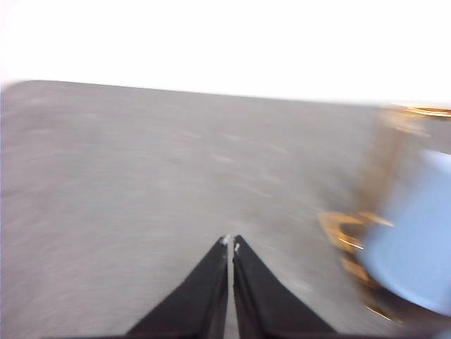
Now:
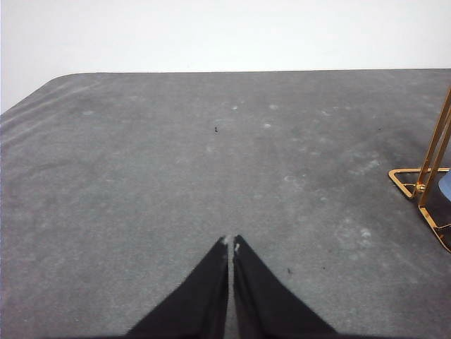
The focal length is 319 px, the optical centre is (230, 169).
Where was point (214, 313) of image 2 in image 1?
on the gripper
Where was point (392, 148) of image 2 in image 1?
[333, 193]
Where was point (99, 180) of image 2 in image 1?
[51, 215]
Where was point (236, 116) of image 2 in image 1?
[195, 146]
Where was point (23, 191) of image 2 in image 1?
out of view
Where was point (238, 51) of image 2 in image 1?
[202, 74]
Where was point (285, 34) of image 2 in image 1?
[248, 63]
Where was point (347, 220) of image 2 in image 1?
[285, 270]
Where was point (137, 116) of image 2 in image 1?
[95, 138]
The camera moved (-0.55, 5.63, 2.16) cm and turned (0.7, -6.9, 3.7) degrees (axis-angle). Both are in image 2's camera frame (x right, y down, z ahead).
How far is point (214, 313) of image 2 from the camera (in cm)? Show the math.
Match in image 1: it moves with the camera, so can't triangulate
Estimated depth ~ 8.7 cm
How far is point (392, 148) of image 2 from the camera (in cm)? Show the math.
Match in image 1: (333, 193)
Lens distortion: small
Corrected for the turn = (333, 193) rotated by (-0.7, 6.9, -3.7) degrees = (379, 190)
Parallax in y = 190 - 148 = 42 px
Pixels from centre = 190 - 169 = 21 px
Depth = (focal length * move down - pixels from centre * move ahead) / parallax = (319 * 5.63 - 21 * 2.16) / 42 = (1795.97 - 45.36) / 42 = 1750.61 / 42 = 41.7 cm
